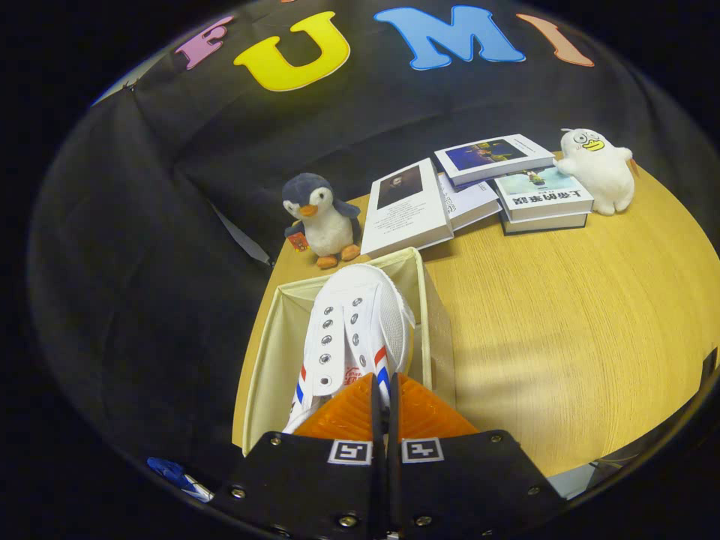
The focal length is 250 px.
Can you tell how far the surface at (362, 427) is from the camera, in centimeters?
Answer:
8.2 cm.
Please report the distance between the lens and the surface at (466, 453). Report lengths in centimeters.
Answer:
5.3 cm.
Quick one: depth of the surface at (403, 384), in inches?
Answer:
4.7 in.
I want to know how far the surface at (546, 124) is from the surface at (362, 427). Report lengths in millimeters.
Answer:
692 mm.
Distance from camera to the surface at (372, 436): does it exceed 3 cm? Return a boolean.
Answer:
True
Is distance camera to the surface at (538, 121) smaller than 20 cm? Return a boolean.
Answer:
False
